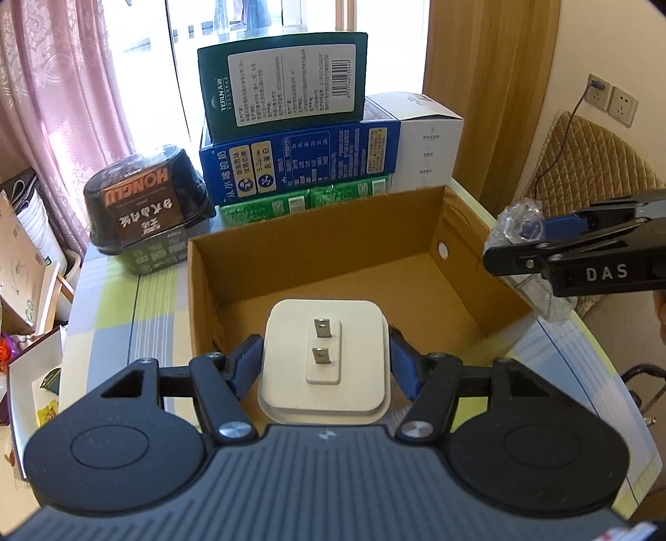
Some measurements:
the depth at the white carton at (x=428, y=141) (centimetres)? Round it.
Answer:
About 43 centimetres.
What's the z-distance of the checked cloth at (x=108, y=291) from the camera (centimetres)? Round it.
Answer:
Its depth is about 40 centimetres.
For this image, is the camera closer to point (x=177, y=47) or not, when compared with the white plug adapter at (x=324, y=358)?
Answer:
no
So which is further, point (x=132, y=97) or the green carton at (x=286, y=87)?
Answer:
Farther: point (x=132, y=97)
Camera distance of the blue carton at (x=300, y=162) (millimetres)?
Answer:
The blue carton at (x=300, y=162) sits about 373 millimetres away.
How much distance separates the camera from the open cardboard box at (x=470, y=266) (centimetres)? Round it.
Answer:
Roughly 36 centimetres from the viewpoint.
